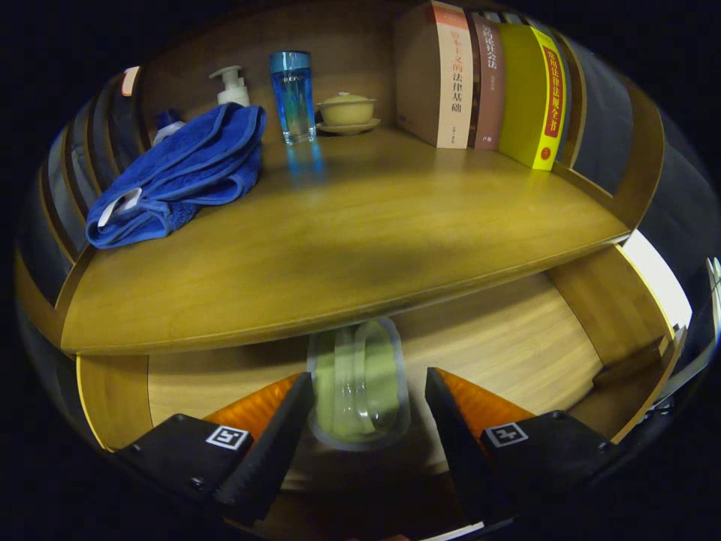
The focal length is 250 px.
1. Which object has the greater depth, point (333, 258) or point (200, 130)? Reply in plain English.
Out of point (333, 258) and point (200, 130), the one further from the camera is point (200, 130).
2. Which object has the greater depth, point (342, 309) or the table @ (346, 247)? Reply in plain English.
Out of point (342, 309) and the table @ (346, 247), the one further from the camera is the table @ (346, 247).
3. Which object has the greater depth, point (499, 312) or point (203, 170)? Reply in plain English.
Out of point (499, 312) and point (203, 170), the one further from the camera is point (499, 312).
4. i need the depth for point (445, 276)
Reply in plain English.
From the viewpoint of this photo, point (445, 276) is 10.1 cm away.
5. From where this photo was taken, how far away is point (349, 248)? Reply in plain English.
From the lens, point (349, 248) is about 11.8 cm away.
6. What's the spatial distance between point (333, 258) and the table @ (346, 247)? Reply in plain English.
The estimated distance from the table @ (346, 247) to point (333, 258) is 1.0 cm.
7. how far away is point (342, 309) from point (445, 276)
Reply in plain English.
The actual distance between point (445, 276) and point (342, 309) is close to 4.7 cm.
